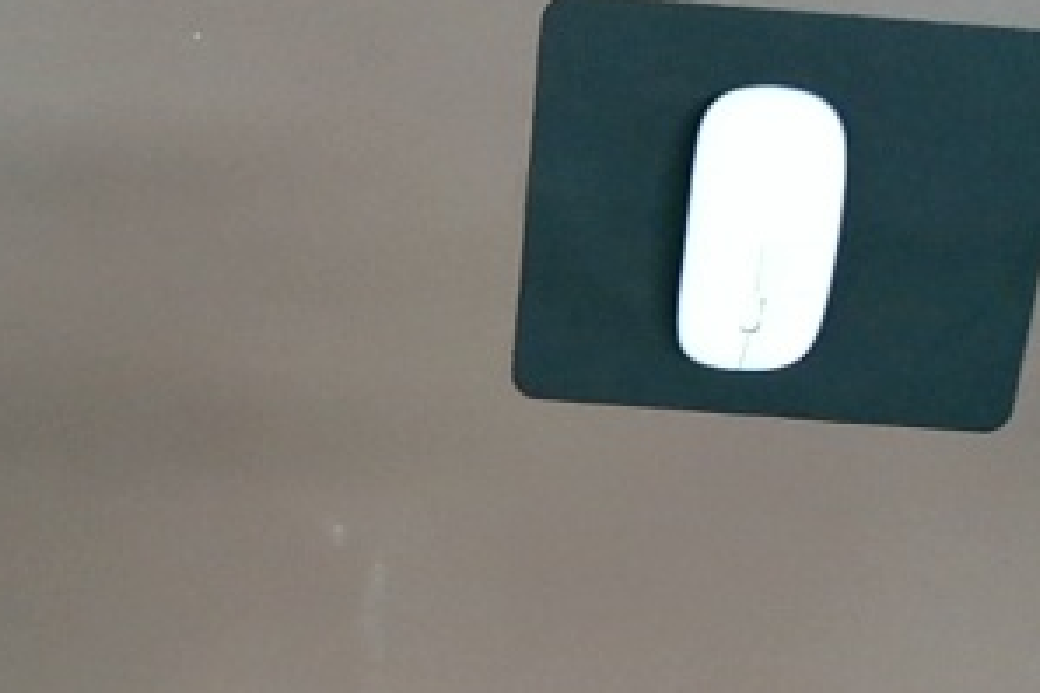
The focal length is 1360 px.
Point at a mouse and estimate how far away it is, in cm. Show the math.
Location: (768, 176)
Edges: (747, 369), (779, 84)
Apparent size = √((779 - 747)² + (369 - 84)²) = 287 px
Physical size ≈ 11.4 cm
Distance = focal length × physical size / apparent size = 1360 × 11.4 / 287 = 54.0 cm
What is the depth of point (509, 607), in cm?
59.7
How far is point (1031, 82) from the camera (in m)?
0.520
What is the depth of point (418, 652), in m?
0.605
